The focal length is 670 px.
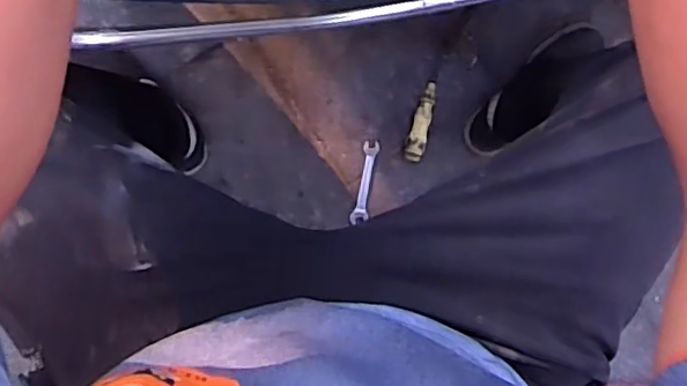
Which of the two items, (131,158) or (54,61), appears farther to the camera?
(131,158)

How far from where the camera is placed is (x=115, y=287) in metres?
0.574

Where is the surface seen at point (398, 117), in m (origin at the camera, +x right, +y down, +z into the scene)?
(0.090, -0.124, 1.090)

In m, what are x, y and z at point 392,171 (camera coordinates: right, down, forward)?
(0.080, -0.035, 1.089)

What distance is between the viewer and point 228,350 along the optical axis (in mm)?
498

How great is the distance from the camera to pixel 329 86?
1.097 m

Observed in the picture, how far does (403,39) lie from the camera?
1.104m

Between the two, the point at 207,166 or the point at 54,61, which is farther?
the point at 207,166

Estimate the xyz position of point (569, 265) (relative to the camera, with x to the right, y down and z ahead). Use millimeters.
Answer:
(199, 64, 585)

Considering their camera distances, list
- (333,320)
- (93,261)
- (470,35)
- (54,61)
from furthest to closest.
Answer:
(470,35), (93,261), (333,320), (54,61)

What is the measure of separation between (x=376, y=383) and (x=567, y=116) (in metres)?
0.345

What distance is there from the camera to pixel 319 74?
3.592 ft

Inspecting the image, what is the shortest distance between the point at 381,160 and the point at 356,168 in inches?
1.65

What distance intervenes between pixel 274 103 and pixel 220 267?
0.522 m

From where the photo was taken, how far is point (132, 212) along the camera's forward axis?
0.576 meters

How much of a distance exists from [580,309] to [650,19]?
0.368m

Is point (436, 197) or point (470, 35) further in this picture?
point (470, 35)

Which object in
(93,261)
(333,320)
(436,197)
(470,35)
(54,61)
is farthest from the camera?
(470,35)

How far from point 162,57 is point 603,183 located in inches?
29.53

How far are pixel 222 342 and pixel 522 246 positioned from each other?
269 mm

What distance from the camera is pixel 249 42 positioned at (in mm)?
1068

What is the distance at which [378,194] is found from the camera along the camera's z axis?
3.580ft

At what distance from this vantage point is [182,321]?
58.7 cm
